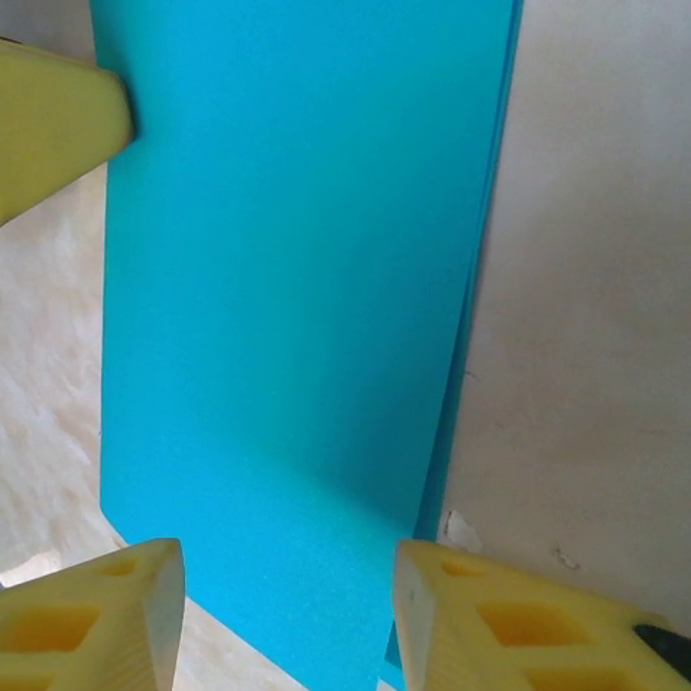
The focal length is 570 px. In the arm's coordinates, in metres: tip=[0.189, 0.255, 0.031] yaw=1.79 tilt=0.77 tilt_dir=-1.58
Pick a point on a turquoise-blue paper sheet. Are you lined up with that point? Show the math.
Turquoise-blue paper sheet: at (297, 191)
Where the gripper would land if lowered straight down: (368, 514)
Gap right in the image ≈ -0.018 m
Gap up in the image ≈ 0.058 m
Image right, in the arm's axes = (cos(yaw), sin(yaw)) = (cos(1.79), sin(1.79)) = (-0.217, 0.976)
Image up, in the arm's axes = (-sin(yaw), cos(yaw)) = (-0.976, -0.217)
Move = gap right × image right + gap up × image up = -0.018 × (-0.217, 0.976) + 0.058 × (-0.976, -0.217) = (-0.053, -0.030) m
Goal = tip + move = (0.189, 0.255) + (-0.053, -0.030) = (0.136, 0.225) m
Length of the move = √((-0.053)² + (-0.030)²) = 0.061 m
Lined up (within 0.02 m)? 0.061 ≥ 0.02, so no
